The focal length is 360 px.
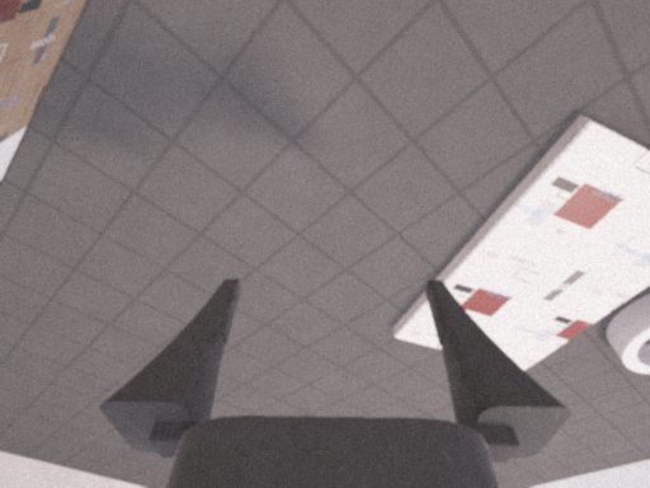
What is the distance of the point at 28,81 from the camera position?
2.326 feet

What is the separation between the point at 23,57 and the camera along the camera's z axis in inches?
24.75

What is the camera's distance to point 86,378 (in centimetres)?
38.6

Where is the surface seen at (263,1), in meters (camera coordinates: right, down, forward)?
(-0.028, -0.110, 0.167)

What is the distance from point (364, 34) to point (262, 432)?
0.568 ft

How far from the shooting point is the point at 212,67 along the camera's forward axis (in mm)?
185

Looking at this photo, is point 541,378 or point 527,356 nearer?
point 527,356

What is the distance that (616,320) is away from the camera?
1.027ft

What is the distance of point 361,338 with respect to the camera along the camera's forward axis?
33.7 cm

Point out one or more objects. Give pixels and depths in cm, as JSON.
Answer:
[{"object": "book", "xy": [554, 248], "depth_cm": 25.0}]

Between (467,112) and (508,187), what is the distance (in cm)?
6.1

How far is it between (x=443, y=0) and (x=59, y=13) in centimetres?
75.5

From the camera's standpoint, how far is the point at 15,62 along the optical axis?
61.7 cm

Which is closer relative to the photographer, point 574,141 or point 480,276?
point 574,141

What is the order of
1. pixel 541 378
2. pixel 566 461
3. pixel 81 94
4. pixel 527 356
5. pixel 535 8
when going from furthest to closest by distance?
pixel 566 461, pixel 541 378, pixel 527 356, pixel 81 94, pixel 535 8

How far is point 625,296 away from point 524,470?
1.387ft

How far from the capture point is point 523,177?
22.5cm

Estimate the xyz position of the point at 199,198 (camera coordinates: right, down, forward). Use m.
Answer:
(-0.081, -0.029, 0.237)
